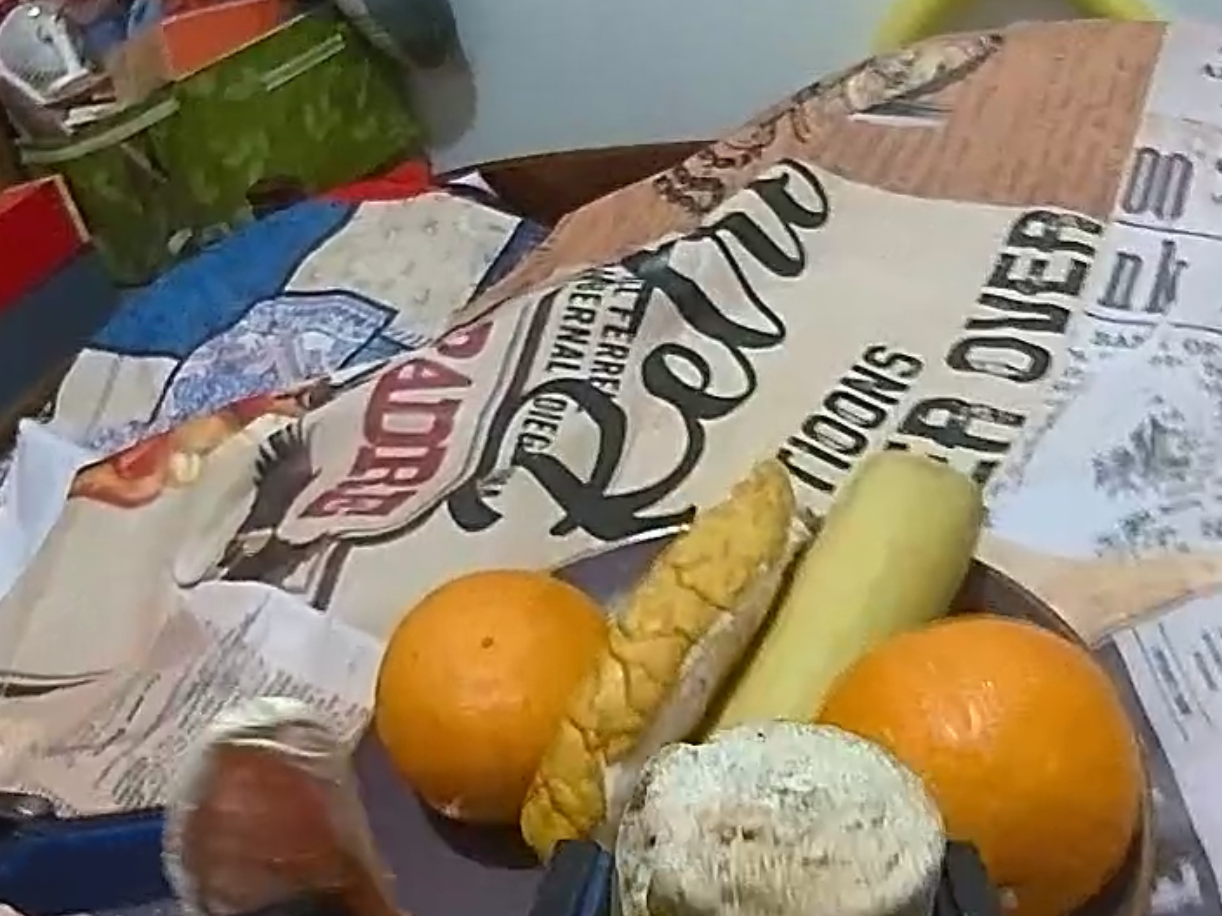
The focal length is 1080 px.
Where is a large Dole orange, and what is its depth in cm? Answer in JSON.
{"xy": [1003, 713], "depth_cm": 18.5}
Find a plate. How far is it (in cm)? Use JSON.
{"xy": [461, 878], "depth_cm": 25.0}
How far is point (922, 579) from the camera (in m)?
0.249
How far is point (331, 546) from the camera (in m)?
0.336
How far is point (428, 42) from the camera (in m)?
1.469
